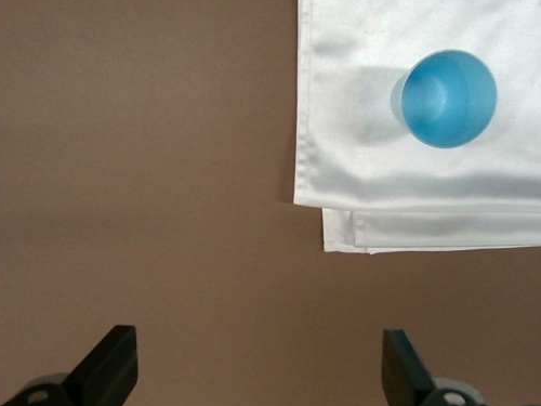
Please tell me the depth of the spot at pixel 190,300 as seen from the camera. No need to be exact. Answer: 46 centimeters
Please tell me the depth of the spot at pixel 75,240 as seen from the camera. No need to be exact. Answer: 46 centimeters
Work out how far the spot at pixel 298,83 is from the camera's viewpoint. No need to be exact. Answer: 41 centimeters
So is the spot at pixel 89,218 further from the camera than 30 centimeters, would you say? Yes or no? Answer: yes
